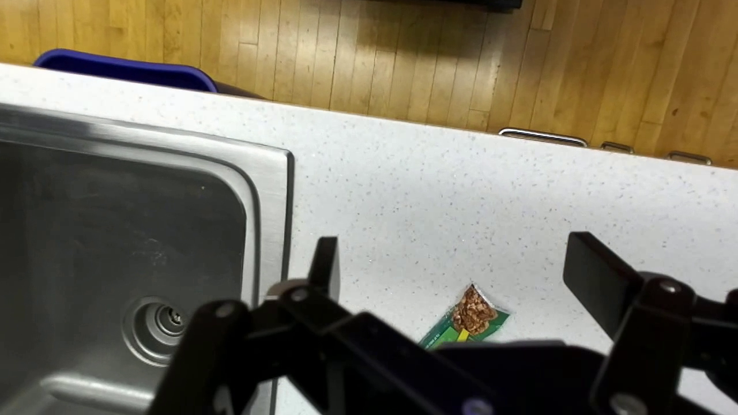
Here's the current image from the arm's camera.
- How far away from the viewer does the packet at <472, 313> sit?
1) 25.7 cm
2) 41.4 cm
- 2) 41.4 cm
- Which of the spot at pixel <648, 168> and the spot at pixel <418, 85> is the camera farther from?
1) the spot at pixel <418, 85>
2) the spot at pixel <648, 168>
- 1) the spot at pixel <418, 85>
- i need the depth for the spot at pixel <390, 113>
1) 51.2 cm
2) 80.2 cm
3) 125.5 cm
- 3) 125.5 cm
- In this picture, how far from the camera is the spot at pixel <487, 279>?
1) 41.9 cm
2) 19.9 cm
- 1) 41.9 cm
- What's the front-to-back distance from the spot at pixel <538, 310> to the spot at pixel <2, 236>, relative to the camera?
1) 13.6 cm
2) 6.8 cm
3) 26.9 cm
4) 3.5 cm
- 1) 13.6 cm
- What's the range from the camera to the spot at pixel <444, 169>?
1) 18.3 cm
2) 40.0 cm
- 2) 40.0 cm
